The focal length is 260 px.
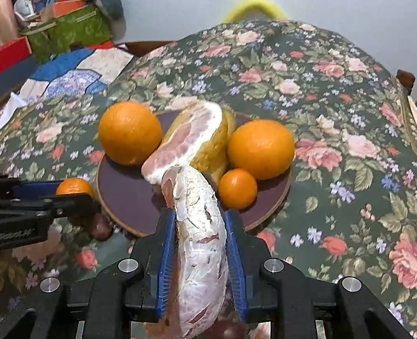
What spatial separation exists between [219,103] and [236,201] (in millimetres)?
207

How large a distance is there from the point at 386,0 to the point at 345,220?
138.2cm

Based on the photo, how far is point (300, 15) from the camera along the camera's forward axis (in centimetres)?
113.4

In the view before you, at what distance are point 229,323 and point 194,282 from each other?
0.267 ft

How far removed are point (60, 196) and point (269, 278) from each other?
168 millimetres

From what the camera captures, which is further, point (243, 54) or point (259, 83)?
point (243, 54)

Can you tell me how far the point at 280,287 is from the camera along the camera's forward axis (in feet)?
0.22

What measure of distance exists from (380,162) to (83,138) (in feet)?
1.20

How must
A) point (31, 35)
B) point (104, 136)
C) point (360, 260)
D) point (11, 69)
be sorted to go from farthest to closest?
1. point (31, 35)
2. point (11, 69)
3. point (104, 136)
4. point (360, 260)

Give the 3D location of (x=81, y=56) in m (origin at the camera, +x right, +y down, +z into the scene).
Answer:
(-0.529, -0.465, 0.903)

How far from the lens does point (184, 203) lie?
4.35 inches

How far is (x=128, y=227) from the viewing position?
0.20m

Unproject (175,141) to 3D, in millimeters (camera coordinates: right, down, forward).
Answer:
(-29, -23, 216)

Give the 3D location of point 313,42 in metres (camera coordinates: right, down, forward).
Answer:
(0.242, -0.285, 0.498)

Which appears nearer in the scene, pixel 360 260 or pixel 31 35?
pixel 360 260

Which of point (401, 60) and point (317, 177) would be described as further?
point (401, 60)

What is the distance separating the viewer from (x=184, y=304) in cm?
9.4

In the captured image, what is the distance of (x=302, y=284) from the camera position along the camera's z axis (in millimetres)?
67

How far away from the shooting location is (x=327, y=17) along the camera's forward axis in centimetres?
108.3

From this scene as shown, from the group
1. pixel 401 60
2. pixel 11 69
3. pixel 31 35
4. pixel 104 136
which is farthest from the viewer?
pixel 31 35

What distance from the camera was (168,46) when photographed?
2.054 ft

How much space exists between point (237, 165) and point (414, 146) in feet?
0.97

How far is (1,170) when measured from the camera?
11.64 inches
